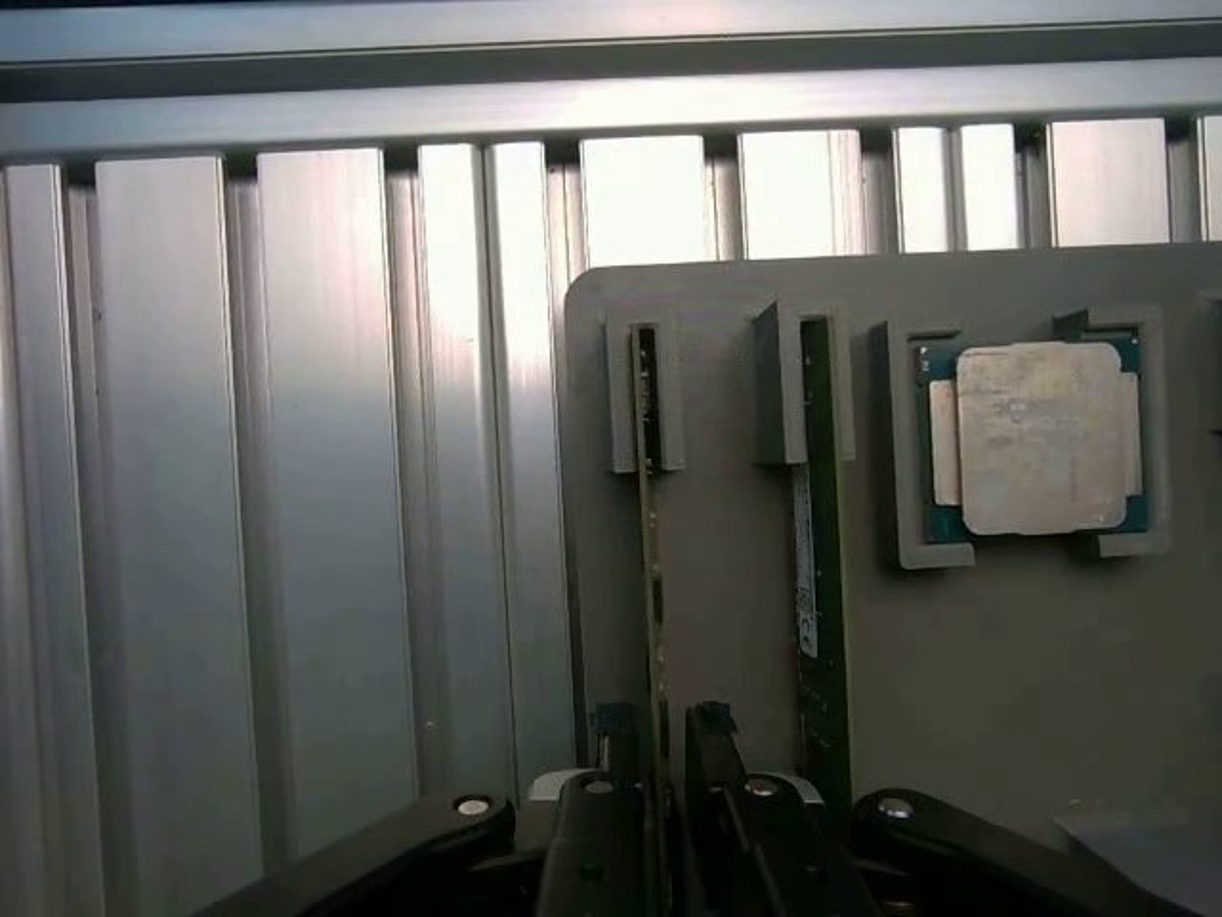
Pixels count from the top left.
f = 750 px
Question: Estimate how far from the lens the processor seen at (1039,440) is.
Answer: Estimated at 16.9 cm.

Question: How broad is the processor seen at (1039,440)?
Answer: The processor seen at (1039,440): about 5.0 cm.

